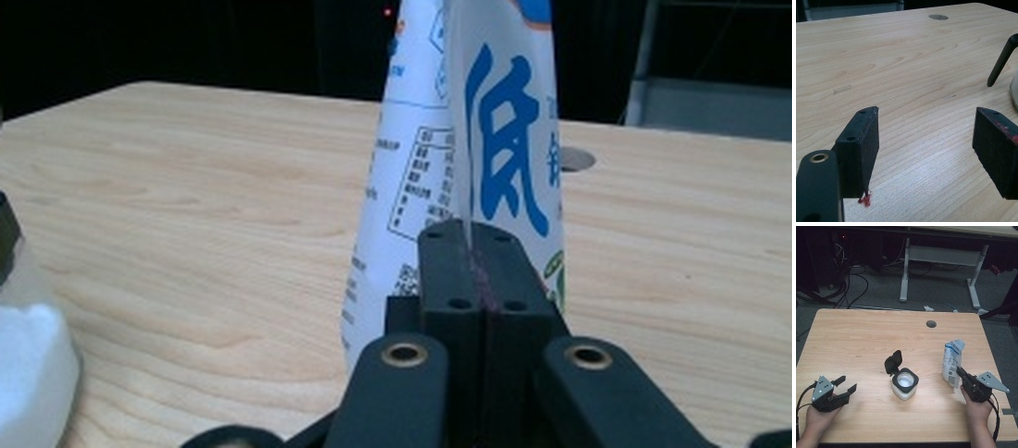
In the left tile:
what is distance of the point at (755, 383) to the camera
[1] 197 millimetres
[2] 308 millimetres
1
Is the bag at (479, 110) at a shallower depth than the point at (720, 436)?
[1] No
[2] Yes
2
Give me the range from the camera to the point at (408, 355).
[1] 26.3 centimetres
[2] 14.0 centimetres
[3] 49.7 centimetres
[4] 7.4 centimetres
4
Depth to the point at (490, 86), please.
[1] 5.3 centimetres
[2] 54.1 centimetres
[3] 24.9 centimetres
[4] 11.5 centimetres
4
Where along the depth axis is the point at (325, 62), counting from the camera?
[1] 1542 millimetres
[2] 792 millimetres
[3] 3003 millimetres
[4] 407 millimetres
1
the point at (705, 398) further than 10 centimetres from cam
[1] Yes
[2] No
1
